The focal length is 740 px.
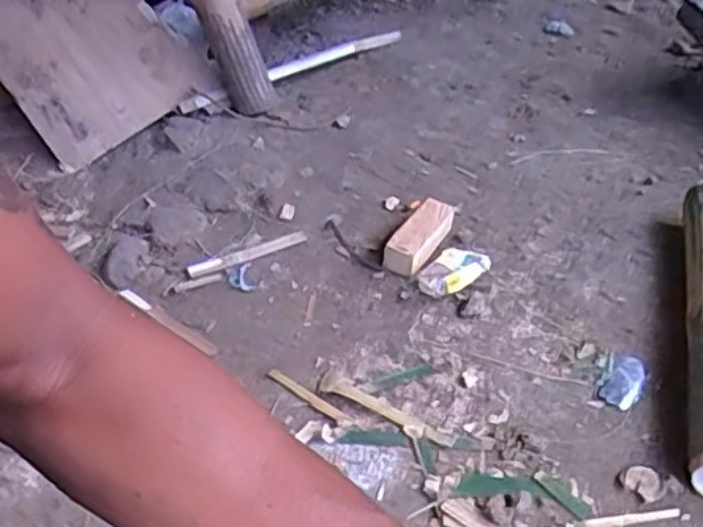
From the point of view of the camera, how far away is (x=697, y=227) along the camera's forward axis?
3.424 feet

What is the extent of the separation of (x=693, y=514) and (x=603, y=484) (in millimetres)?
85

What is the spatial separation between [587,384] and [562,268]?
0.226 metres

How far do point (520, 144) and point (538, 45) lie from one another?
2.811 feet

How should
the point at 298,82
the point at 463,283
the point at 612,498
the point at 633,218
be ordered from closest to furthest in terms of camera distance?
the point at 612,498 < the point at 463,283 < the point at 633,218 < the point at 298,82

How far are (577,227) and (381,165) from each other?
0.342 meters

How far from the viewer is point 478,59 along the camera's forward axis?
188.5 centimetres

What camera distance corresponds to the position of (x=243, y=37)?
1.329m

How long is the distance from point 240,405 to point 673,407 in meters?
0.643

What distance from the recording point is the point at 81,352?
31.9 centimetres

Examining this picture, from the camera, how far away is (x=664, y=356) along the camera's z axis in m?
0.886

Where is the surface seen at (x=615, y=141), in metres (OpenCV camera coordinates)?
(0.542, -0.251, 1.528)

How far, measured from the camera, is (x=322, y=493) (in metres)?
0.309

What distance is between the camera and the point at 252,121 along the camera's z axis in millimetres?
1351

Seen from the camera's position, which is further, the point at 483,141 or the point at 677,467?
the point at 483,141

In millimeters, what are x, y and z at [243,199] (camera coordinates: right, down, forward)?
(-171, -101, 1157)

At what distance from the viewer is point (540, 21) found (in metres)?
2.139

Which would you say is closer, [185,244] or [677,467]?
[677,467]

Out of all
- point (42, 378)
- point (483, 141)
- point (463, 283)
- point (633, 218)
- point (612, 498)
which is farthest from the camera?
point (483, 141)

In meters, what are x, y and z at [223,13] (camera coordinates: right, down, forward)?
(-0.228, -0.445, 1.306)

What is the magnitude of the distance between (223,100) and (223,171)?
23.5 centimetres

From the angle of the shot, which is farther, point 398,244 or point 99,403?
point 398,244

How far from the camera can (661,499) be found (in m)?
0.737
